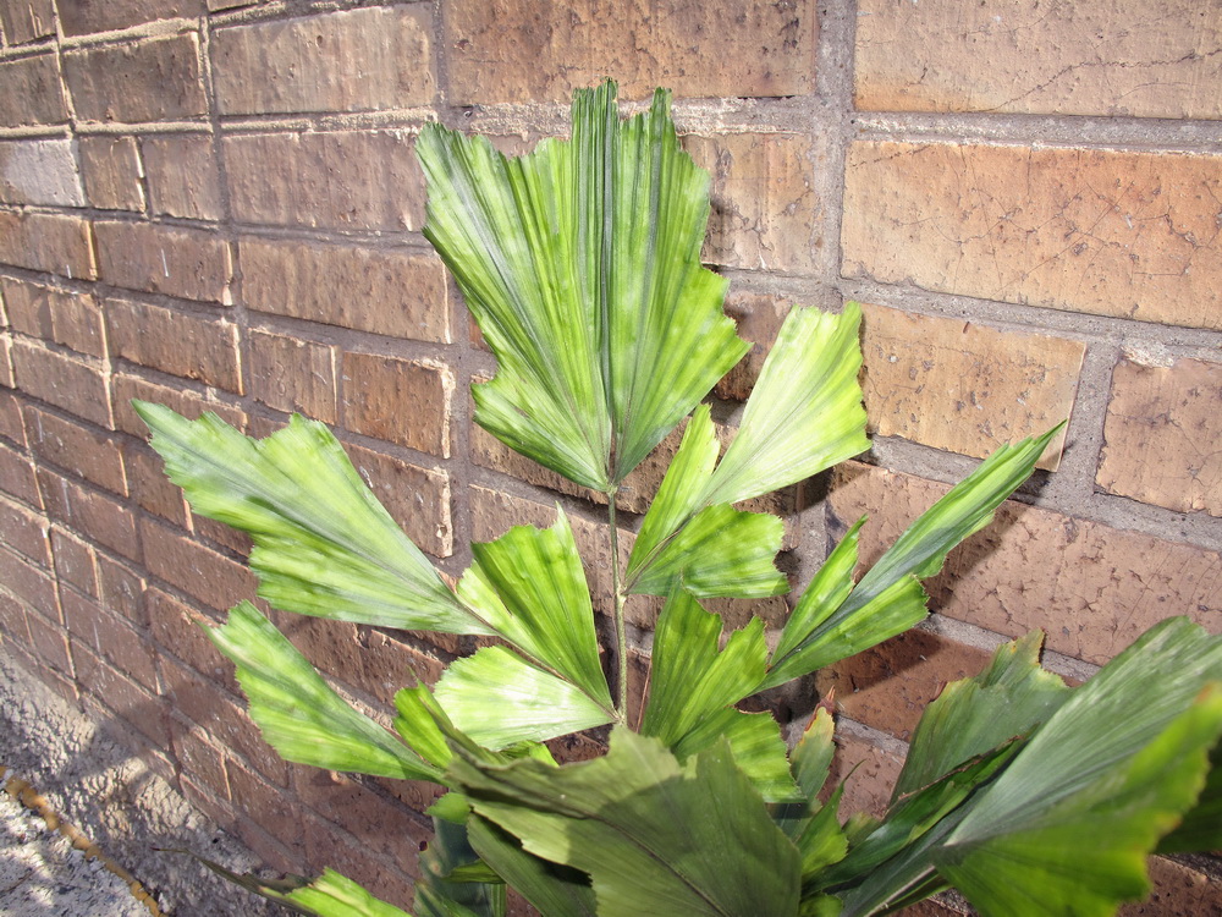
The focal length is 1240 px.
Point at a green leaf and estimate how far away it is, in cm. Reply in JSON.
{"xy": [582, 284], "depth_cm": 52.9}
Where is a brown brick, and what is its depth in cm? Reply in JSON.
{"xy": [964, 382], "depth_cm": 58.4}
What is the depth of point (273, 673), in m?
0.523
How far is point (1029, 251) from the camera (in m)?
0.551
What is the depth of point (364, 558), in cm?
54.5
